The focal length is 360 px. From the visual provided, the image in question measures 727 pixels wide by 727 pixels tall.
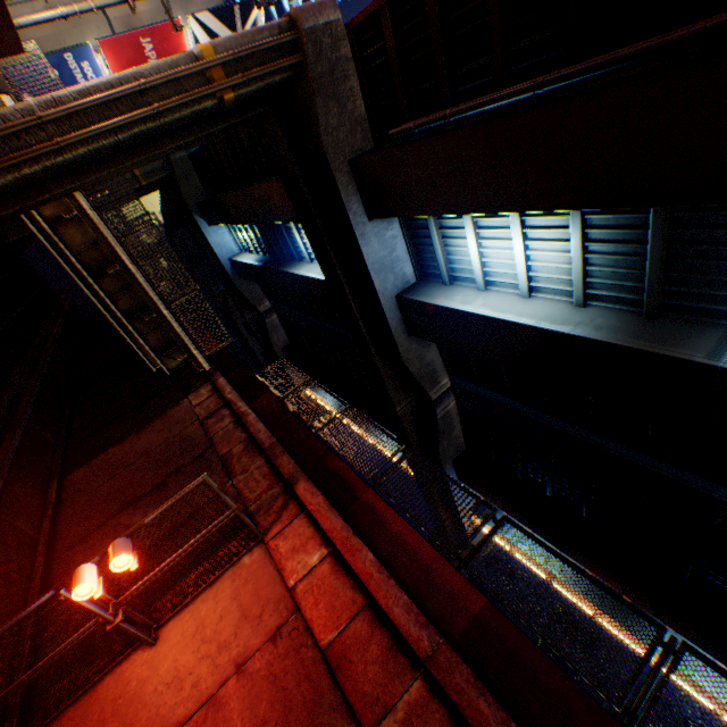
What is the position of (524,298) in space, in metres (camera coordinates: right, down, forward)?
(5.28, -2.15, 11.94)

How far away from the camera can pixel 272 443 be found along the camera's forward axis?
9531mm

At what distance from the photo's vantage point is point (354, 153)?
12.8 meters

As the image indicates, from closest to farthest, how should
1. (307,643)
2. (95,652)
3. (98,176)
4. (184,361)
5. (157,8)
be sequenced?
(307,643), (95,652), (98,176), (184,361), (157,8)

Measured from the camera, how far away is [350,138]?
12516 mm

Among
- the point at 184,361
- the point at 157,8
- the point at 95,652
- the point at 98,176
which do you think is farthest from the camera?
the point at 157,8

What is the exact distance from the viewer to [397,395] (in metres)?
19.4

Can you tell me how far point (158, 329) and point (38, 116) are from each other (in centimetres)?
805

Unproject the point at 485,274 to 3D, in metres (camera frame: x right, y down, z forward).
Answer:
(4.40, -3.21, 13.09)

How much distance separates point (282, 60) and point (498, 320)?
10470 millimetres

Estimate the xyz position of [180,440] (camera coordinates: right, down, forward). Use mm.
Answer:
(-5879, 2457, 11648)

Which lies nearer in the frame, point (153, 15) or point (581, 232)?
point (581, 232)

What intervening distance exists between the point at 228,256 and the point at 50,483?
92.1 ft

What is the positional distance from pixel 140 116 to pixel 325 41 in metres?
6.06

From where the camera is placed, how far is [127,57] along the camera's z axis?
1836cm

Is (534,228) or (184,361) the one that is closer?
(534,228)

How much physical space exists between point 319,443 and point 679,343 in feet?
28.8

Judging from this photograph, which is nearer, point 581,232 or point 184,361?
point 581,232

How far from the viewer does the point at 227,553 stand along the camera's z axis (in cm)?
712

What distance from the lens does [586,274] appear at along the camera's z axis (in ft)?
33.4

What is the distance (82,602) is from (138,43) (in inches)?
961

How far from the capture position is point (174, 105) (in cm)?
980

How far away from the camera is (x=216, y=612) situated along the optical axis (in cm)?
659
